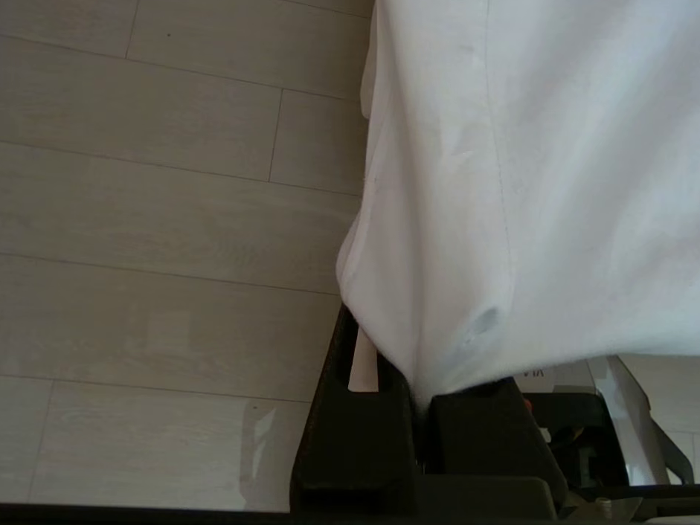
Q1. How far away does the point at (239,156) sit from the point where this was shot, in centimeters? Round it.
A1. 92 centimeters

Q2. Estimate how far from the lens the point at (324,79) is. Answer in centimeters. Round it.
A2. 97 centimeters

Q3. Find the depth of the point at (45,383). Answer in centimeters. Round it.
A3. 82 centimeters

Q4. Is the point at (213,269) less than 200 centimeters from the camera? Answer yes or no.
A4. yes

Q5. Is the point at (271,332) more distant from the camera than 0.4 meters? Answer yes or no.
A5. yes

